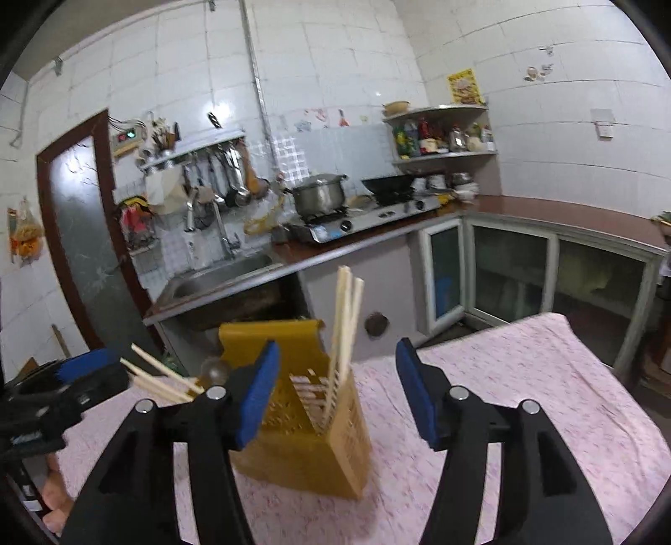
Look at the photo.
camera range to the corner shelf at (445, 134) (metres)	1.52
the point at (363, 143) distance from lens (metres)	1.55
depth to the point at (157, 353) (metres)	1.33
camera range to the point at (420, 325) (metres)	1.38
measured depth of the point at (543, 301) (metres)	0.91
